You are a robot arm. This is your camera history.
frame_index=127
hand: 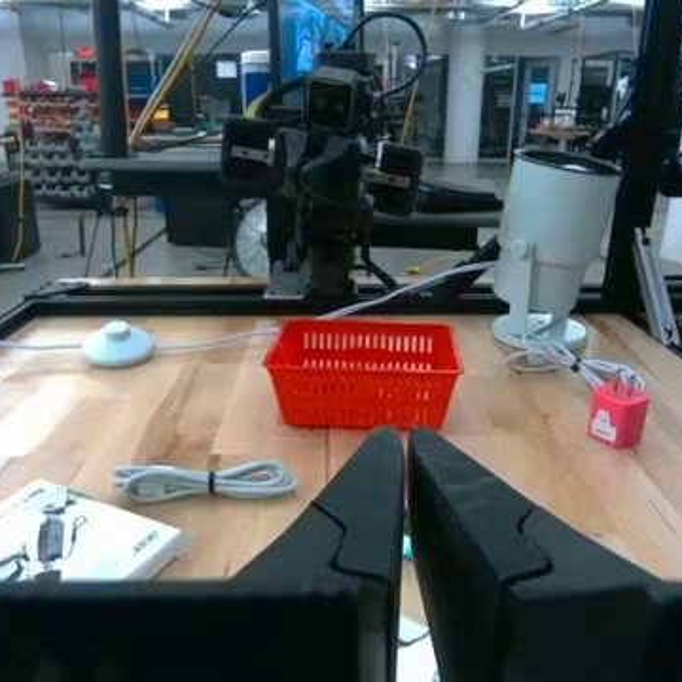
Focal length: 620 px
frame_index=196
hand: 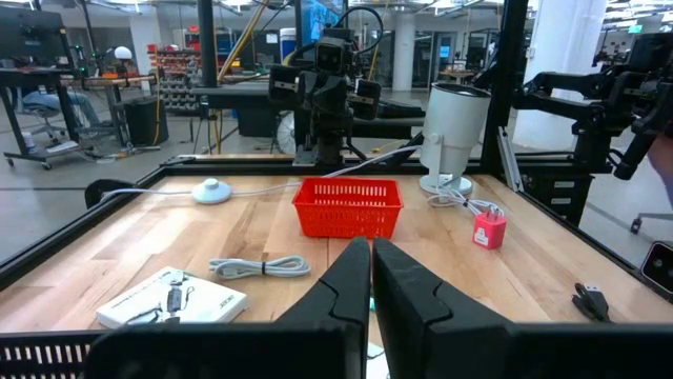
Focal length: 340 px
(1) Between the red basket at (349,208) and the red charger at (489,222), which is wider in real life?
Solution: The red basket.
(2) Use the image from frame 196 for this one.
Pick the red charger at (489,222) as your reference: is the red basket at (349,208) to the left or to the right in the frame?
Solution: Left.
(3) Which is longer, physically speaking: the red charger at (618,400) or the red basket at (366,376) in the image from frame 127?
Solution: The red basket.
